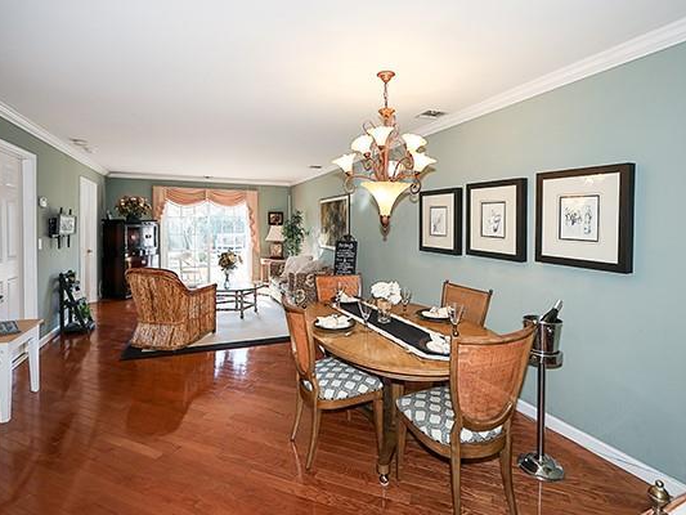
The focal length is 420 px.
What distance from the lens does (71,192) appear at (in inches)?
245

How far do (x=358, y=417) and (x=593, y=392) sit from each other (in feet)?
5.51

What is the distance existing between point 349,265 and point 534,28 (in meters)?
4.46

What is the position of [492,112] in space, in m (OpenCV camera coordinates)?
(1.30, -1.26, 3.65)

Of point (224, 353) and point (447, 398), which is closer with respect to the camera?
point (447, 398)

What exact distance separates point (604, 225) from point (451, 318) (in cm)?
113

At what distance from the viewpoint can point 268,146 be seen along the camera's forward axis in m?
5.76

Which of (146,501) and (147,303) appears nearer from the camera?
(146,501)

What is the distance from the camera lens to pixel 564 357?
301cm

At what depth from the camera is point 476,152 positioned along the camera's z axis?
3861 millimetres

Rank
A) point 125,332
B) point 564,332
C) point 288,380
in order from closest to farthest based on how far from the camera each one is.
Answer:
point 564,332 → point 288,380 → point 125,332

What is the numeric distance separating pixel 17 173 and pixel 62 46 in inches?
105

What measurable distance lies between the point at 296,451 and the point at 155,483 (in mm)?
845

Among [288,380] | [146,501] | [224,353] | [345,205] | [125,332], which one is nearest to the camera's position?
[146,501]

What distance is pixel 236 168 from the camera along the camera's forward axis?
311 inches

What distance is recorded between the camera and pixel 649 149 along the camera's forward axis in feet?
7.93

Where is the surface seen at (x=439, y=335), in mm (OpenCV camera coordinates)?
(580, 467, 2526)

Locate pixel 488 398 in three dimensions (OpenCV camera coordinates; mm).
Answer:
(687, 665, 1981)

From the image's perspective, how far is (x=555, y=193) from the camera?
3.00 meters

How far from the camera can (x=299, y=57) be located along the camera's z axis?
2740 millimetres

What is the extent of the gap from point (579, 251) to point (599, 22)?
54.0 inches

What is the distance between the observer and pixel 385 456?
8.16 ft

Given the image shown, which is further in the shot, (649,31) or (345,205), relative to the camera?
(345,205)
